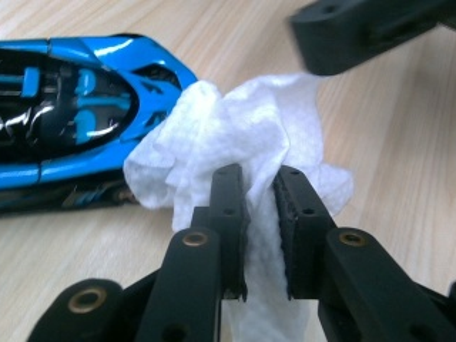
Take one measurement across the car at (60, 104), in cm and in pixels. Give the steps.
True size ≈ 6.3 cm
Endpoints: (60, 37), (60, 207)
Size in pixels = 207 - 37 = 170 px
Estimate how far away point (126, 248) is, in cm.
11.2
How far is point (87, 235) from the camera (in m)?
0.112
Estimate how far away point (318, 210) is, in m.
0.064
